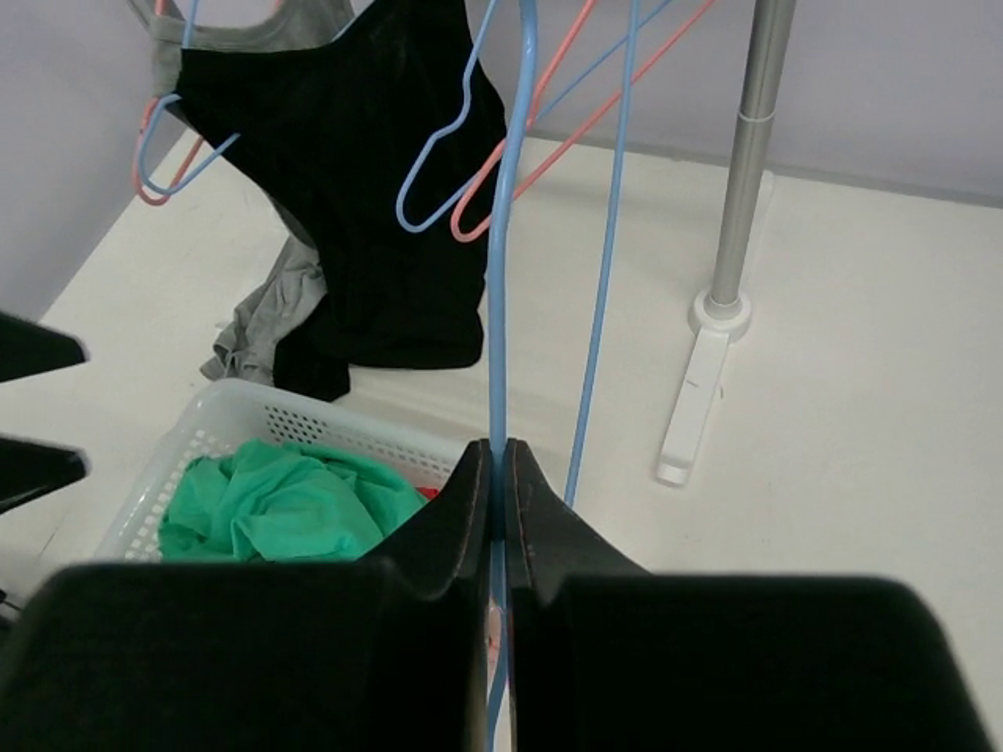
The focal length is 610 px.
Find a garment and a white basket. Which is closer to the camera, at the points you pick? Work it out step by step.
Garment: pixel (336, 118), depth ≈ 48.0 cm
White basket: pixel (231, 414), depth ≈ 56.2 cm
Compare the depths: 48.0 < 56.2
Closer to the camera: garment
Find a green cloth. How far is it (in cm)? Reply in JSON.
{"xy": [304, 502], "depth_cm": 45.3}
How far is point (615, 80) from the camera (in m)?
0.69
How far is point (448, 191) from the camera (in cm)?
64.3
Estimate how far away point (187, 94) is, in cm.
38.1
